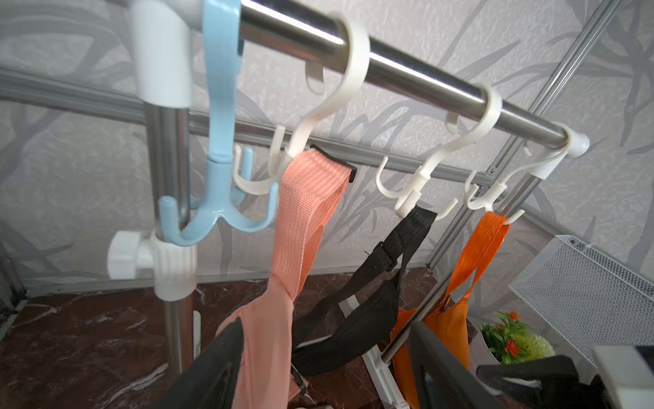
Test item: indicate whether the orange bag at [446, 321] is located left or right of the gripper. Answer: Right.
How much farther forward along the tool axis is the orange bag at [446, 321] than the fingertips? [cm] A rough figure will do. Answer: Still 19 centimetres.
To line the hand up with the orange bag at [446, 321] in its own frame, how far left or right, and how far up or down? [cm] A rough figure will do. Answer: You'd move 20 centimetres right and 25 centimetres down.
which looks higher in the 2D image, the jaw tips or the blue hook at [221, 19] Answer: The blue hook at [221, 19] is higher in the 2D image.
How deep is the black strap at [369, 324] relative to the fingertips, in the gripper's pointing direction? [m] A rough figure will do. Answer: The black strap at [369, 324] is 0.22 metres ahead.
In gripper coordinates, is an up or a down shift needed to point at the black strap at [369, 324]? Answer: Shift down.
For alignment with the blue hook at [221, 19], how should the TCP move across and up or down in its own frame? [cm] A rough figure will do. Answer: Move 4 centimetres left and 11 centimetres up.
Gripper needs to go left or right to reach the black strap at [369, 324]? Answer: Pretty sure it's right.
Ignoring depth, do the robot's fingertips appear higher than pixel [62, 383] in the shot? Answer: Yes.
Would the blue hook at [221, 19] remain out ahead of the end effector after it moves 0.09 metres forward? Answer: no
